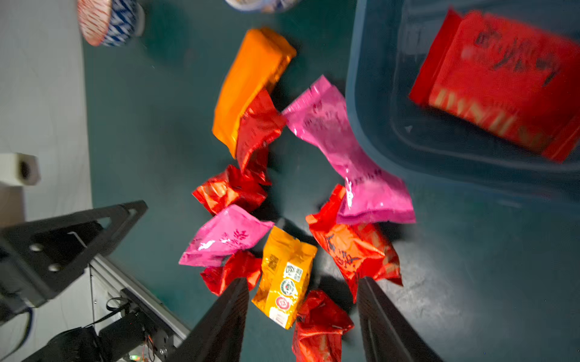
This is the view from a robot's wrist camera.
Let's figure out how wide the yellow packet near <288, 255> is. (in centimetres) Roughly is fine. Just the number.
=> 5
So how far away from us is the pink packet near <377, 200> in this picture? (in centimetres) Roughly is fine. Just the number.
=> 15
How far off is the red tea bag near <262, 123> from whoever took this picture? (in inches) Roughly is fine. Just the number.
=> 8
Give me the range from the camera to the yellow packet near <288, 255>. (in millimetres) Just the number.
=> 207
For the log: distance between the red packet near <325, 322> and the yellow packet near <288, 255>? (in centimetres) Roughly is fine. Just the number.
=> 6
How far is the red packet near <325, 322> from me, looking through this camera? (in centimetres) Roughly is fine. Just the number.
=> 19
